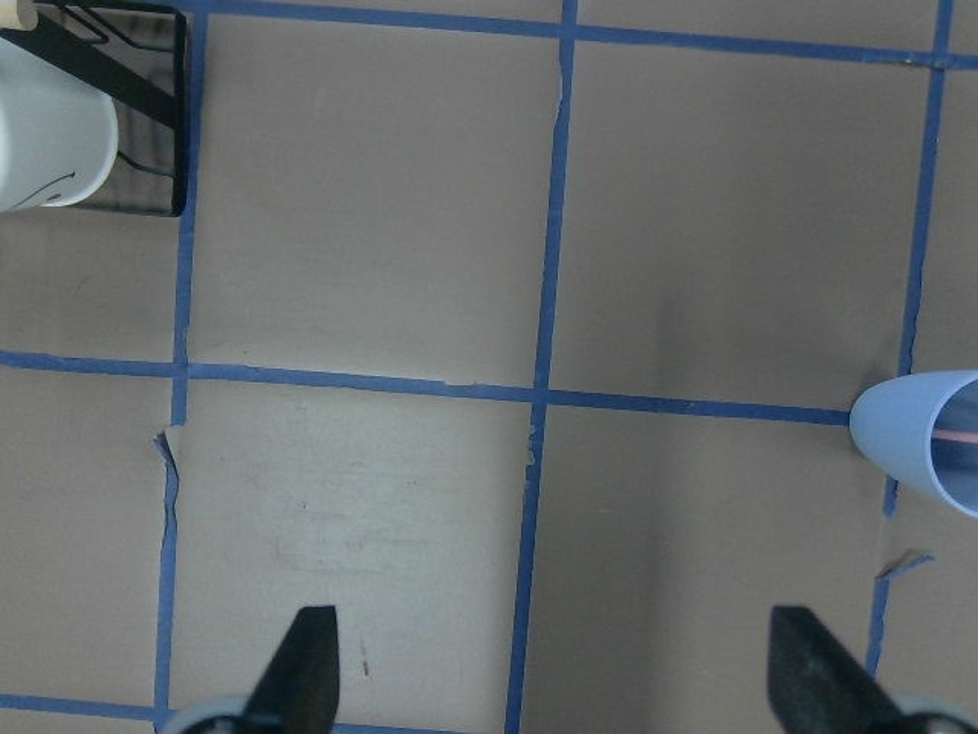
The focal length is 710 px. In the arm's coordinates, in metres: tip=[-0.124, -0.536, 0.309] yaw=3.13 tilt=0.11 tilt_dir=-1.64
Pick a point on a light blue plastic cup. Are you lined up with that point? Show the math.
Light blue plastic cup: pixel (897, 413)
Where the gripper would land: (513, 455)
Gap right in the picture ≈ 0.219 m
Gap up in the picture ≈ 0.028 m
Picture right, in the arm's axes = (cos(yaw), sin(yaw)) = (cos(3.13), sin(3.13)) = (-1.000, 0.012)
Picture up, in the arm's axes = (-sin(yaw), cos(yaw)) = (-0.012, -1.000)
Move = gap right × picture right + gap up × picture up = 0.219 × (-1.000, 0.012) + 0.028 × (-0.012, -1.000) = (-0.219, -0.025) m
Goal = tip + move = (-0.124, -0.536) + (-0.219, -0.025) = (-0.343, -0.561) m
Length of the move = √((-0.219)² + (-0.025)²) = 0.220 m
Lined up (within 0.02 m)? 0.220 ≥ 0.02, so no
